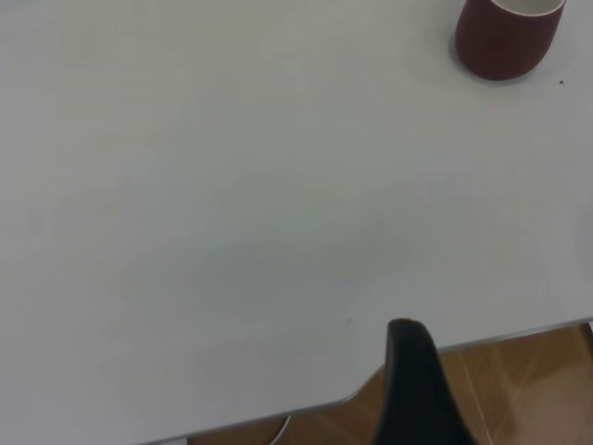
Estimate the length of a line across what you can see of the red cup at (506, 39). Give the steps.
Physical size ≈ 9.5 cm
Opposite edges: (455, 39), (552, 39)
Size in pixels = 552 − 455 = 97 px
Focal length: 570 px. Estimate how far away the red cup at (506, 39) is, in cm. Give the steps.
Depth = focal length × physical size ÷ size in pixels = 570 × 9.5 ÷ 97 = 55.8 cm
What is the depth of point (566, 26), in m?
0.631
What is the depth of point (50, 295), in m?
0.496
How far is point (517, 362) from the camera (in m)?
1.345
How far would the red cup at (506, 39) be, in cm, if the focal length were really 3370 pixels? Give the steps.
Depth = focal length × physical size ÷ size in pixels = 3370 × 9.5 ÷ 97 = 330.1 cm
